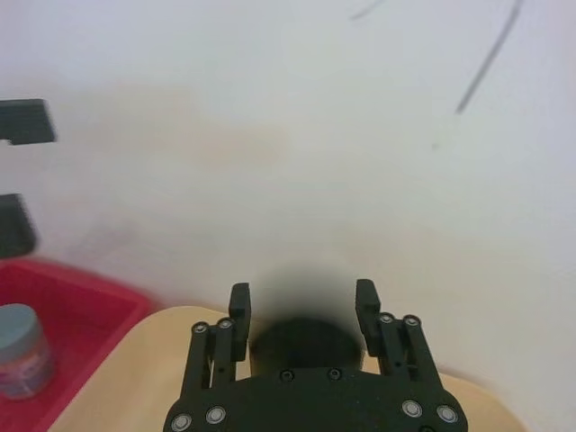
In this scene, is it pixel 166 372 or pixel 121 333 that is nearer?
pixel 121 333

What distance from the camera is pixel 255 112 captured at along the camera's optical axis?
0.787 ft

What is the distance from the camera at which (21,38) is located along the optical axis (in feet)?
0.87

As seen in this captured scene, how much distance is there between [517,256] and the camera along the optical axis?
242mm

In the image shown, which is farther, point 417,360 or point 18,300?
point 18,300

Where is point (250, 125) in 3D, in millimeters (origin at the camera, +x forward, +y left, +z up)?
(247, 27, 63)

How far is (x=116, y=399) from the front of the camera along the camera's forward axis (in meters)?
0.31

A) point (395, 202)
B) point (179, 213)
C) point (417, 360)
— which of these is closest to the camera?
point (417, 360)

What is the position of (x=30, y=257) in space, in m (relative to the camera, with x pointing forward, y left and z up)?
(0.402, 0.298, -0.048)

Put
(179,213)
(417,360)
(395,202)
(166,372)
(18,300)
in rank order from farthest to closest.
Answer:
(18,300)
(166,372)
(179,213)
(395,202)
(417,360)

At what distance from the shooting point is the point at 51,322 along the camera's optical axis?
15.22 inches

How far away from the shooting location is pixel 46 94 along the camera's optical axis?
11.32 inches

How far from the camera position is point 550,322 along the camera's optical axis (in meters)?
0.27

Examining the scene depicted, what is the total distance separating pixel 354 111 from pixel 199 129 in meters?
0.12

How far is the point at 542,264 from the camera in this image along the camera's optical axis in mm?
241

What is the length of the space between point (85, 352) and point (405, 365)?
0.36 m

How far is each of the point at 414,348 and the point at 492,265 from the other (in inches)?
6.03

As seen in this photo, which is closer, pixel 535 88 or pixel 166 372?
pixel 535 88

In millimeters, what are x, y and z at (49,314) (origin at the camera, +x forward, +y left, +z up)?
(392, 269, -110)

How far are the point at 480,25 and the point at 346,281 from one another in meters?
0.20

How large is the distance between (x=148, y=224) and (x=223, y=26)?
7.79 inches

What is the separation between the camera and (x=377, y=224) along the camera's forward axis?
0.854 feet

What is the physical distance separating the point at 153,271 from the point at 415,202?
10.72 inches
